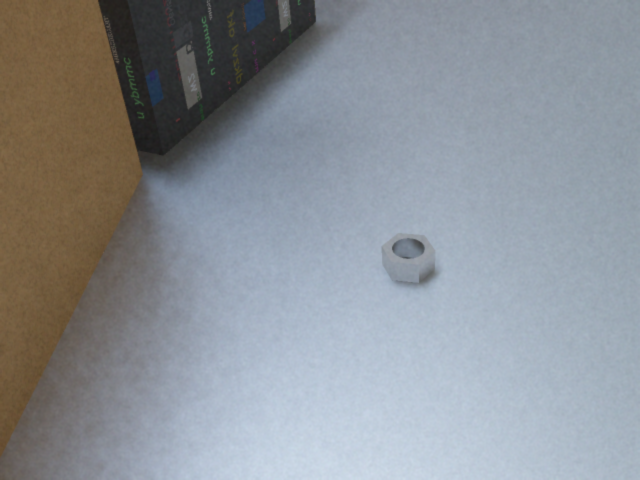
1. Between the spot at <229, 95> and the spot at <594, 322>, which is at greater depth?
The spot at <229, 95>.
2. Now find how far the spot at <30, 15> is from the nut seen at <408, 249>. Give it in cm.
About 11.4 centimetres.
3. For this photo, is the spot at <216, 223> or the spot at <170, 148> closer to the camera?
The spot at <216, 223>.
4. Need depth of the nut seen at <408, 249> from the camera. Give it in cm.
About 20.3 centimetres.
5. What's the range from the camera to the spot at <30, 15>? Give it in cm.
About 17.2 centimetres.
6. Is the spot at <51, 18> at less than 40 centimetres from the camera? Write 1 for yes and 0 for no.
1
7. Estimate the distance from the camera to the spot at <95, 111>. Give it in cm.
About 21.0 centimetres.
